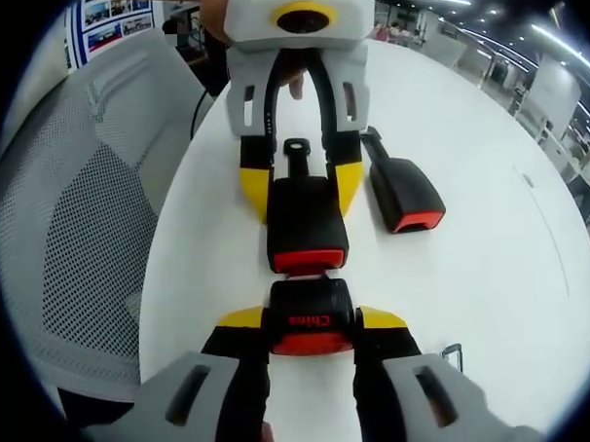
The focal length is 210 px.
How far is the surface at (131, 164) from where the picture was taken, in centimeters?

Around 23.0cm

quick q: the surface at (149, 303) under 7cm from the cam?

No

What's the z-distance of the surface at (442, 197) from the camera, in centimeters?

Around 19.4cm

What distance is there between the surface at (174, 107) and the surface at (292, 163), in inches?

Around 9.7in

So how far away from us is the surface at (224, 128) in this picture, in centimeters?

Around 26.0cm

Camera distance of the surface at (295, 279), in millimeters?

Around 126mm

